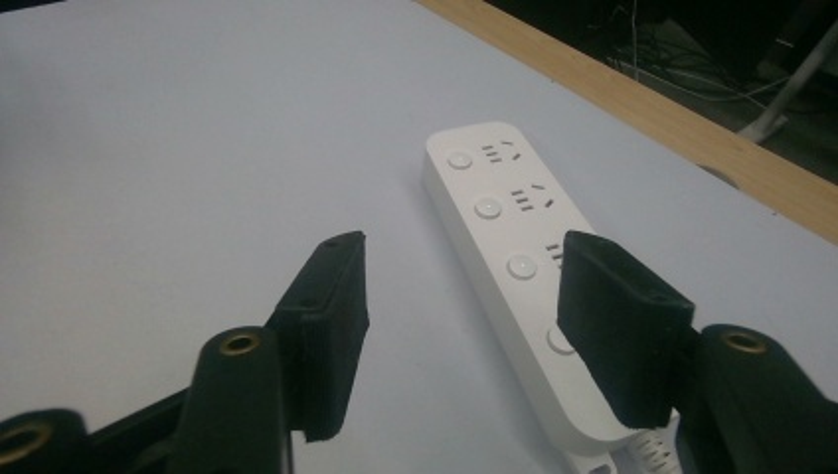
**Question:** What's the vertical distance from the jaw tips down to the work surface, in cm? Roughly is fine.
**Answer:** The drop is 12cm.

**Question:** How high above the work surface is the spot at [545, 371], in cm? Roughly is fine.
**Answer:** It's 3cm up.

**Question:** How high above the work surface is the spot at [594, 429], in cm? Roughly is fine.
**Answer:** Its height is 3cm.

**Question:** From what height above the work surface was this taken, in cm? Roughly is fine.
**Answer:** It's 21cm up.

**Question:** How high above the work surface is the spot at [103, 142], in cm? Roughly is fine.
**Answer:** Its height is 0cm.

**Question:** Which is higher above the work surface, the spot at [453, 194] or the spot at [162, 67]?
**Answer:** The spot at [453, 194] is higher.

